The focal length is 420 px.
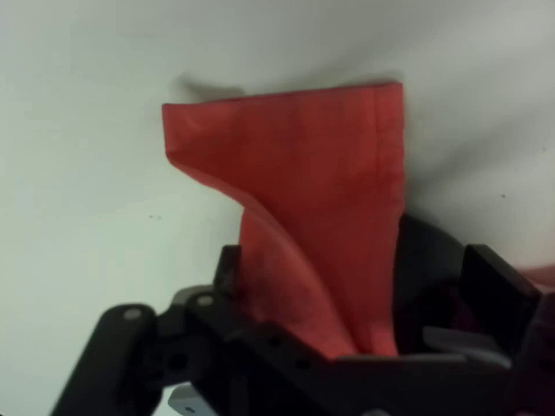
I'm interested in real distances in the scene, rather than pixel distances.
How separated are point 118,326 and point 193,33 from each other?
0.430ft

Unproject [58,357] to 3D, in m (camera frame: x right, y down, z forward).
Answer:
(-0.218, 0.149, 0.415)

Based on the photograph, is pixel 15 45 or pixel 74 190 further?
pixel 74 190

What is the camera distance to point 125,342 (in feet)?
0.321

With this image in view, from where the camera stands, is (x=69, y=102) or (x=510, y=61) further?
(x=69, y=102)

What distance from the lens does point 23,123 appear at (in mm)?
235

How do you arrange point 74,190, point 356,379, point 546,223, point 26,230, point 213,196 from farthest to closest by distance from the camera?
point 26,230
point 74,190
point 213,196
point 546,223
point 356,379

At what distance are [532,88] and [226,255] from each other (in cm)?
13.3

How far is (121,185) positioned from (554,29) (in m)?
0.219

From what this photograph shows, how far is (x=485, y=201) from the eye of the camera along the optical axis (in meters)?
0.202

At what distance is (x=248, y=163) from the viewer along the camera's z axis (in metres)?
0.187

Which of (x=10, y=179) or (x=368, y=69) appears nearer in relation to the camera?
(x=368, y=69)

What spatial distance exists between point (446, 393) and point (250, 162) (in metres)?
0.125

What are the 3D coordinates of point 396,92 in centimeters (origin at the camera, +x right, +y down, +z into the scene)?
(4.9, -4.7, 17.6)

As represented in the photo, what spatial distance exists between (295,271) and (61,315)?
28.7 centimetres

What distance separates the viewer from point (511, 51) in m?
0.161

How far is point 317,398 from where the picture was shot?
7.4 centimetres

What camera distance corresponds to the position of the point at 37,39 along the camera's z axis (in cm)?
20.0

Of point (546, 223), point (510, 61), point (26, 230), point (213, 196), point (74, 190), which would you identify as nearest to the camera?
point (510, 61)

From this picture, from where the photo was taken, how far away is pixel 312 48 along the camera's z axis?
0.575 ft

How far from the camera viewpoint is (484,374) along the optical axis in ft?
0.304

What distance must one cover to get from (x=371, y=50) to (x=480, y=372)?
126mm

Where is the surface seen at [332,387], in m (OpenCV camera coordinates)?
(0.010, 0.033, 0.077)
